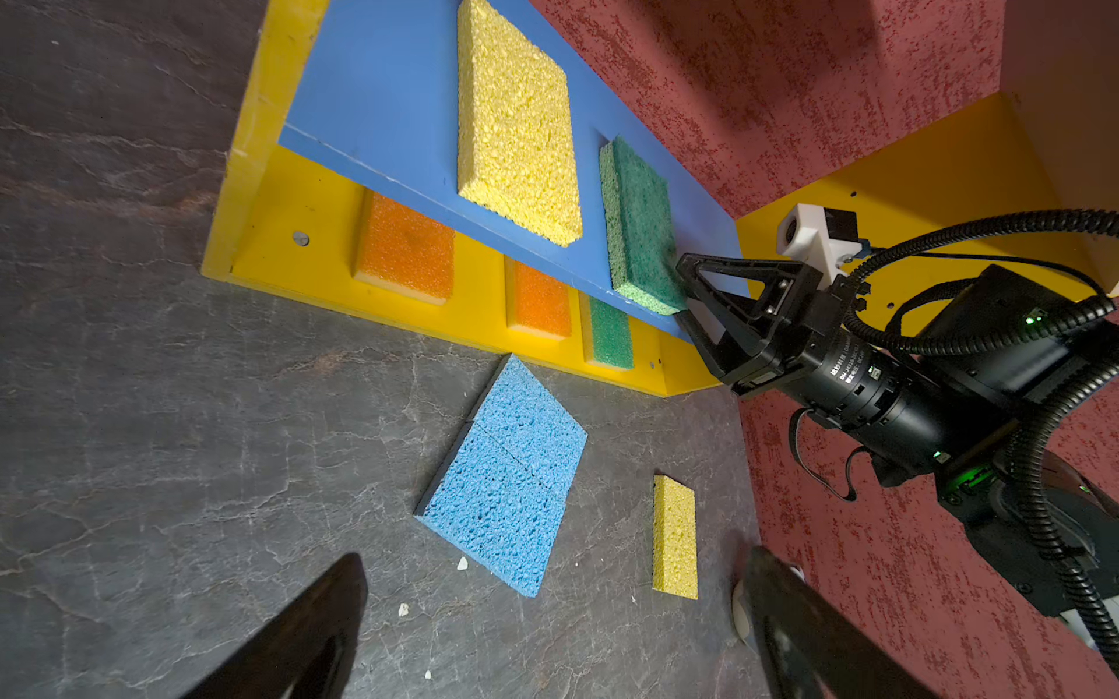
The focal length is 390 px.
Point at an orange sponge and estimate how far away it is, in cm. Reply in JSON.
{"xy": [405, 249], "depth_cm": 29.3}
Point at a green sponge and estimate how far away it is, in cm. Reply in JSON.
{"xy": [635, 190], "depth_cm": 29.3}
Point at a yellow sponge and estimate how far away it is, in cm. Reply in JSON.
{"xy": [518, 178], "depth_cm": 20.5}
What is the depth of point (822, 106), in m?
0.525
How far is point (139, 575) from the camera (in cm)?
18.4
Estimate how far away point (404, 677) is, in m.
0.250
